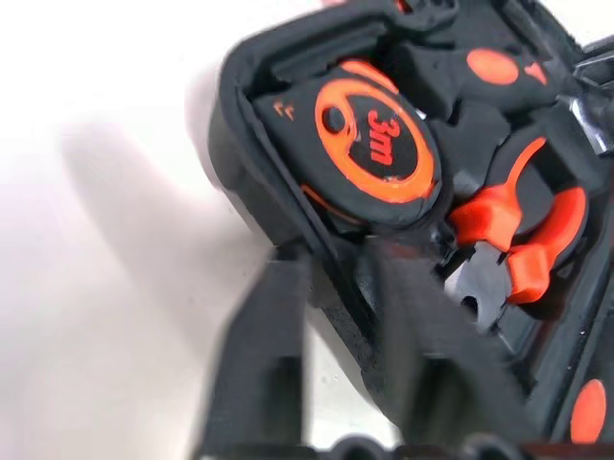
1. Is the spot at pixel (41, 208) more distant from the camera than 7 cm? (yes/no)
Yes
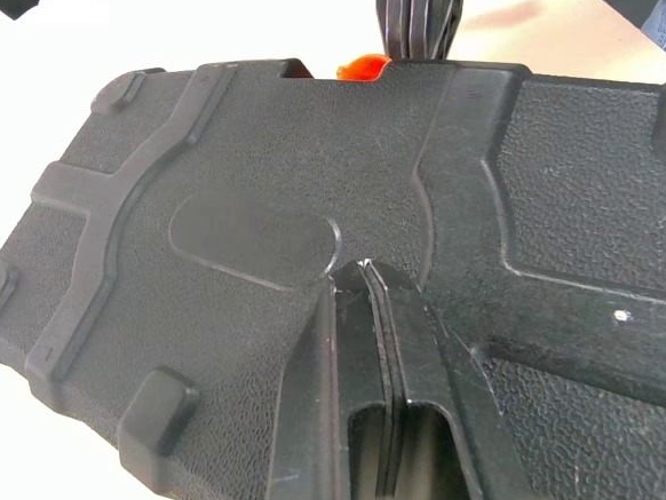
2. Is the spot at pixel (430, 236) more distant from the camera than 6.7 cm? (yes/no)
Yes
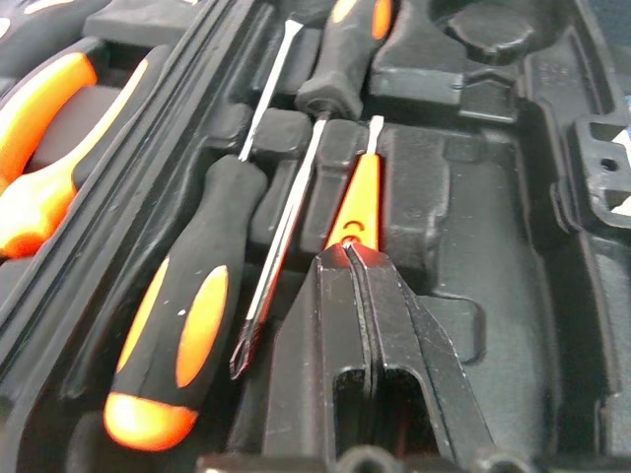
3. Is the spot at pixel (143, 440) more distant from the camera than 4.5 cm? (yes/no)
Yes
